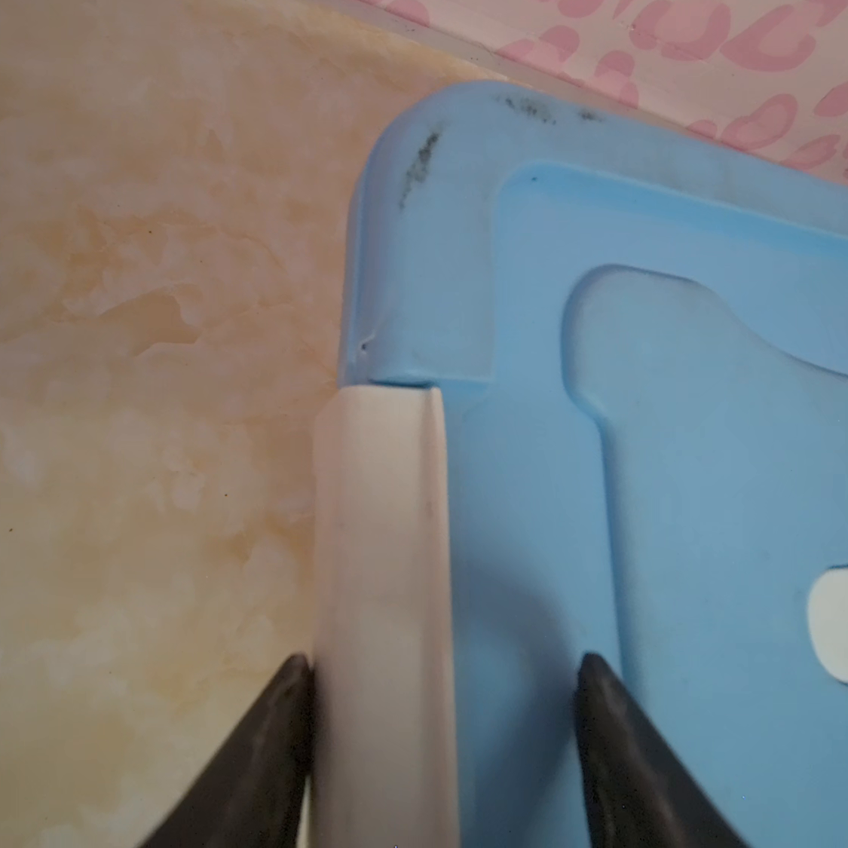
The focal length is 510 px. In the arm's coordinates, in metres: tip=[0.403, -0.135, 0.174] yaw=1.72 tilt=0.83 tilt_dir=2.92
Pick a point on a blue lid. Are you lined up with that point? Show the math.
Blue lid: pixel (763, 378)
Spot straight below the gripper: (435, 687)
Offset right in the picture ≈ 0.087 m
Offset up in the picture ≈ 0.064 m
Picture right, in the arm's axes = (cos(yaw), sin(yaw)) = (cos(1.72), sin(1.72)) = (-0.149, 0.989)
Picture up, in the arm's axes = (-sin(yaw), cos(yaw)) = (-0.989, -0.149)
Move = offset right · picture right + offset up · picture up = 0.087 · (-0.149, 0.989) + 0.064 · (-0.989, -0.149) = (-0.076, 0.077) m
Target = tip + move = (0.403, -0.135) + (-0.076, 0.077) = (0.327, -0.058) m
Length of the move = √((-0.076)² + 0.077²) = 0.108 m
Lined up (within 0.02 m)? 0.108 ≥ 0.02, so no
